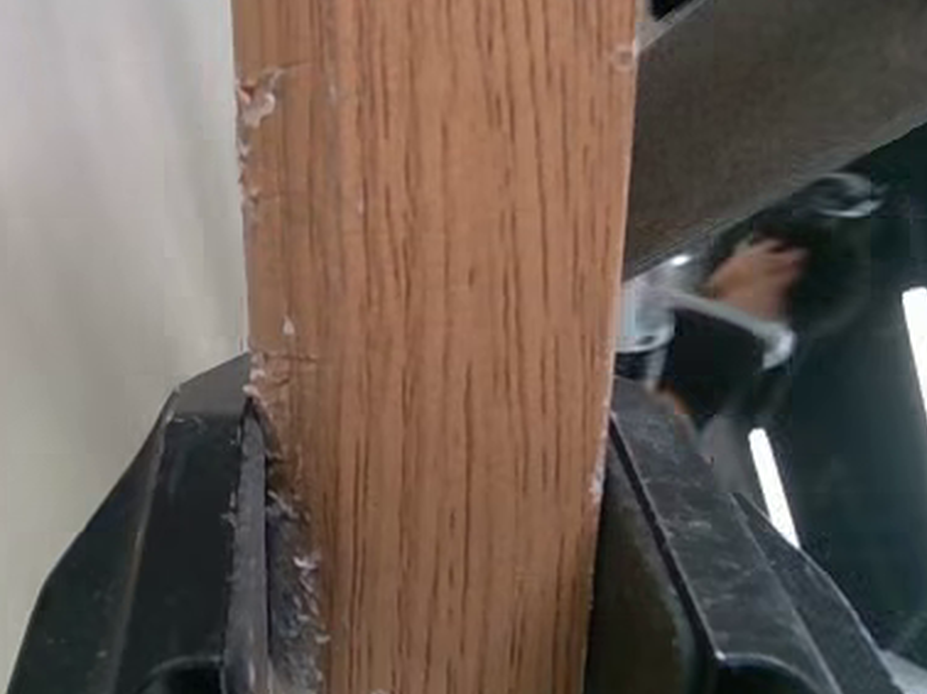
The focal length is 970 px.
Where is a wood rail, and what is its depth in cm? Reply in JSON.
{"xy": [435, 315], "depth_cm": 6.7}
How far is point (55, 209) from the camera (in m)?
0.24
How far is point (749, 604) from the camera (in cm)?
6.0
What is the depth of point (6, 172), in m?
0.22
